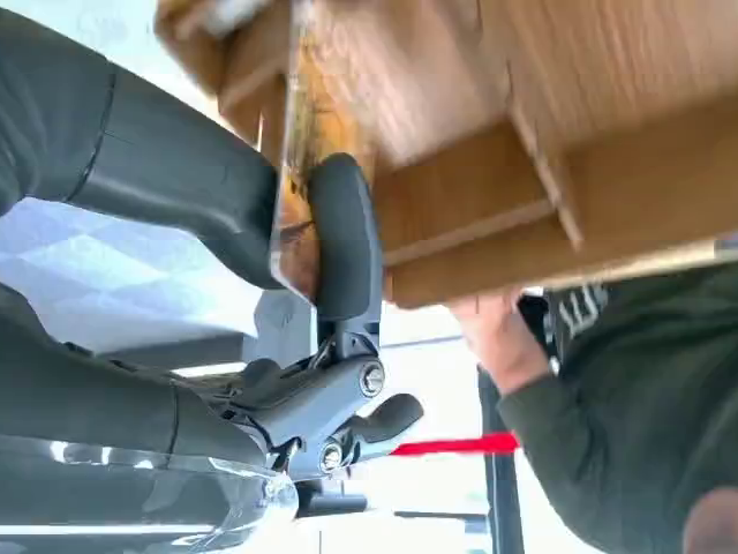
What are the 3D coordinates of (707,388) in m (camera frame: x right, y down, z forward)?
(0.465, 0.154, 0.712)

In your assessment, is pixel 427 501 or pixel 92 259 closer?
pixel 92 259

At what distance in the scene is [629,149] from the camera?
217 millimetres

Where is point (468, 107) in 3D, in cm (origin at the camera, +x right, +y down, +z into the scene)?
(4.4, -7.6, 22.8)

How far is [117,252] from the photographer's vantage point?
215.8cm

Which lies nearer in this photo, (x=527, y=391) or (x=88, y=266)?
(x=527, y=391)

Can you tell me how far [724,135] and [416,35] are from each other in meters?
0.126

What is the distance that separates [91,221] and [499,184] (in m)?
2.081

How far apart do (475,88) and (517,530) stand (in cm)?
320.8

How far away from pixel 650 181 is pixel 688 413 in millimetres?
638

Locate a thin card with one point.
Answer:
(294,173)

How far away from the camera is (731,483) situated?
664 millimetres

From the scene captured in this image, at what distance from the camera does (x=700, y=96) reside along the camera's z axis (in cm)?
20.8

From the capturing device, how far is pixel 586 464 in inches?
29.07

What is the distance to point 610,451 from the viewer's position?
0.736 m

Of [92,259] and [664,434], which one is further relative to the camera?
[92,259]

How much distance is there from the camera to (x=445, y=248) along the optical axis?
0.236m

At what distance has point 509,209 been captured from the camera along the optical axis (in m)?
0.211
